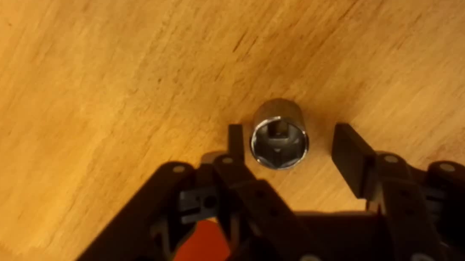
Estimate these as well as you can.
Operator: What does the small shiny metal cylinder measure across? Round it. Reply in plain English.
Robot: The width of the small shiny metal cylinder is 3 centimetres.
Operator: Range to the small shiny metal cylinder? Round it. Reply in plain English.
Robot: The camera is separated from the small shiny metal cylinder by 16 centimetres.
